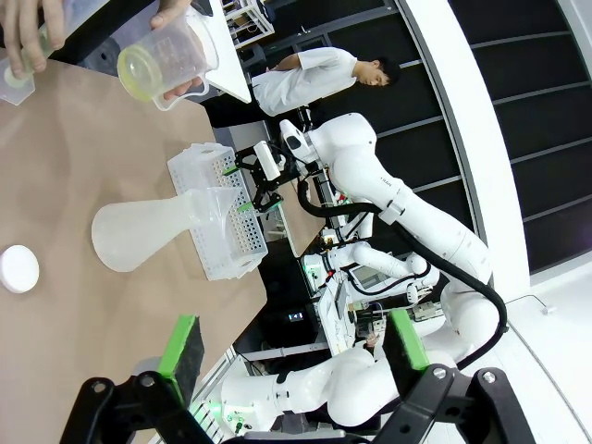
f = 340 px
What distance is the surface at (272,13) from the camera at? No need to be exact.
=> Somewhere near 464 centimeters.
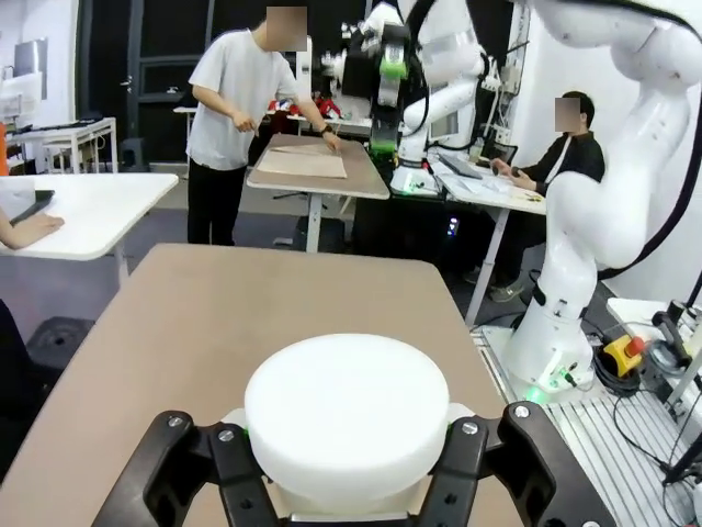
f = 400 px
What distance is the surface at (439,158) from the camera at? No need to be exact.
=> Somewhere near 219 centimeters.
